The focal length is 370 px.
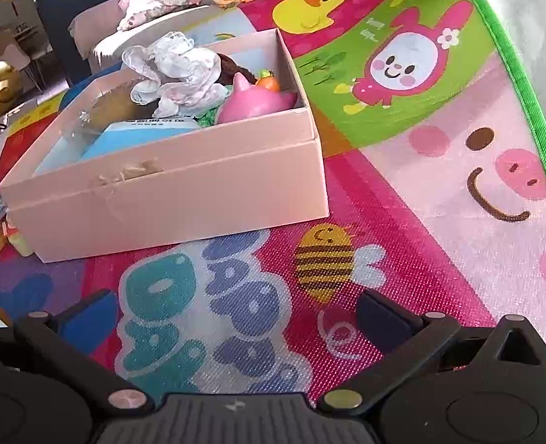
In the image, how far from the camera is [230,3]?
4.327 ft

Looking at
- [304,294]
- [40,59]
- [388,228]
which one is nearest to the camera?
[304,294]

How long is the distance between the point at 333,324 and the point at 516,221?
11.5cm

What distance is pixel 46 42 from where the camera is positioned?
318.1cm

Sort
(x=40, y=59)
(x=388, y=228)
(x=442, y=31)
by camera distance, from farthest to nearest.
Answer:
(x=40, y=59)
(x=442, y=31)
(x=388, y=228)

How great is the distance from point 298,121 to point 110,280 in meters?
0.142

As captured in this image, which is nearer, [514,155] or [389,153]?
[514,155]

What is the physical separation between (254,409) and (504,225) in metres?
0.173

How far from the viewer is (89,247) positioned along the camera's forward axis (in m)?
0.213

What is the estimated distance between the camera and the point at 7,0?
335.9 cm

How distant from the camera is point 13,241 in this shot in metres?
0.225

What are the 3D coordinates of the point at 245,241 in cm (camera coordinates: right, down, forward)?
(-1.6, 1.1, 20.7)

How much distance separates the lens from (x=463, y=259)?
0.544 ft

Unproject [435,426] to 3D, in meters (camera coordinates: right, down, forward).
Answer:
(0.027, 0.034, 0.049)

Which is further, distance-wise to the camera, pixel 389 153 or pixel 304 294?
pixel 389 153

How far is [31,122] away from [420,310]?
1.759 feet

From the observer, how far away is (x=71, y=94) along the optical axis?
0.456 metres

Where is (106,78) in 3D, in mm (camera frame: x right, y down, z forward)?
(-168, -147, 324)

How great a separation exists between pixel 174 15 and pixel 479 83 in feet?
5.426

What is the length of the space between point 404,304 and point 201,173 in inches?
4.62

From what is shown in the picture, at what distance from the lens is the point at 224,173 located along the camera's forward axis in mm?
182

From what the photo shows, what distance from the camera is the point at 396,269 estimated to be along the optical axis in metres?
0.172

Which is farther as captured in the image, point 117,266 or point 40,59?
point 40,59
